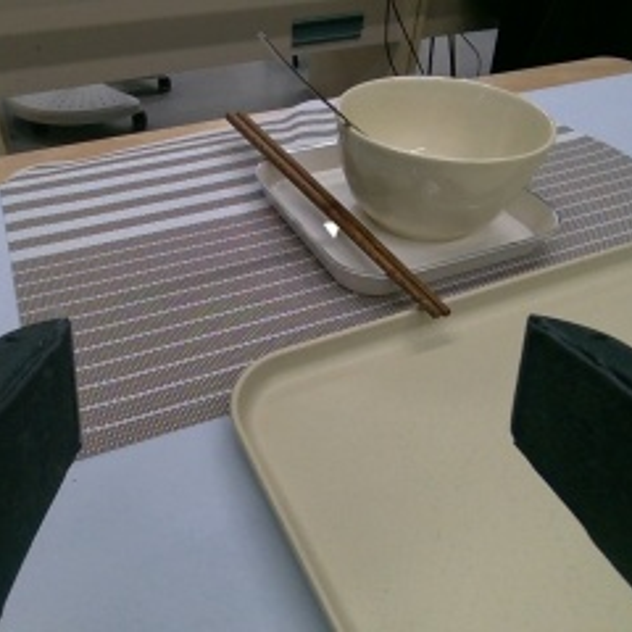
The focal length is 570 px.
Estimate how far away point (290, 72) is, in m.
2.274
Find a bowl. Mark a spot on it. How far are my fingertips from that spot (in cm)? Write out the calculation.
Where the fingertips would meet: pixel (286, 353), depth ≈ 11.4 cm
Bowl: pixel (448, 138), depth ≈ 37.3 cm
Forward = object depth − fingertip depth = 37.3 − 11.4 = 25.9 cm
Right of the fingertips ≈ 12.8 cm
Down from the fingertips ≈ -12.4 cm
Total distance = √(forward² + right² + down²) = √(25.9² + 12.8² + (-12.4)²) = 31.4 cm
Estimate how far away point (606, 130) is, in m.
0.467
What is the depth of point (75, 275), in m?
0.326
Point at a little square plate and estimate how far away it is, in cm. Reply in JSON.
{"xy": [525, 222], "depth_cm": 35.0}
